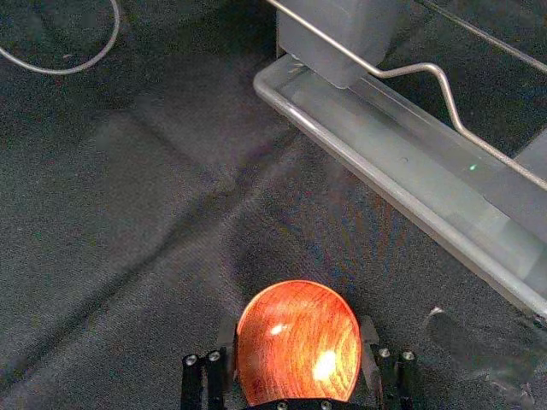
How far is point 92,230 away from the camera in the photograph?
0.708 feet

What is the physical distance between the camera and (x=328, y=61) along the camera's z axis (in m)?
0.193

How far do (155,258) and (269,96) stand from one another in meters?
0.134

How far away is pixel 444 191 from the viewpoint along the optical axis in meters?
0.216

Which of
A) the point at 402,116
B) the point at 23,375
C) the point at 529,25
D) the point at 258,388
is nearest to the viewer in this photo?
the point at 258,388

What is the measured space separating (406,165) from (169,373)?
192 millimetres

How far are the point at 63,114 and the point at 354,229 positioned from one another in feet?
0.754

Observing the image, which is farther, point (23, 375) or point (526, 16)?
point (526, 16)

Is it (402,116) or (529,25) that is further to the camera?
(529,25)

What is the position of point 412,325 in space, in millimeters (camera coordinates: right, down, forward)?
(79, 68, 188)

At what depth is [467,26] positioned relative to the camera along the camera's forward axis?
0.580ft

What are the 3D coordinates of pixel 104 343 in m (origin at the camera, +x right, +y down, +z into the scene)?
(-0.094, 0.078, 0.187)

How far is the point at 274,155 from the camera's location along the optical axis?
236mm

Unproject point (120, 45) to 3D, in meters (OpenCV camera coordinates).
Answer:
(-0.127, -0.134, 0.280)

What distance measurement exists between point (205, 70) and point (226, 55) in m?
0.023

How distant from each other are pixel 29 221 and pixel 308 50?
0.209 m

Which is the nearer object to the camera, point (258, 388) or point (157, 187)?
point (258, 388)

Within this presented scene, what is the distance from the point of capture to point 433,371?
0.179m

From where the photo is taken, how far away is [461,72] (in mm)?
271

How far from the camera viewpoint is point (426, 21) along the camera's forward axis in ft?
0.960

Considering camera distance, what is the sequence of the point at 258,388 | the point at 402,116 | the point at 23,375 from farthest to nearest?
the point at 402,116
the point at 23,375
the point at 258,388

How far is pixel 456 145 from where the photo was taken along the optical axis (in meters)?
0.226

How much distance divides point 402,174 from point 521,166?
8.1 cm
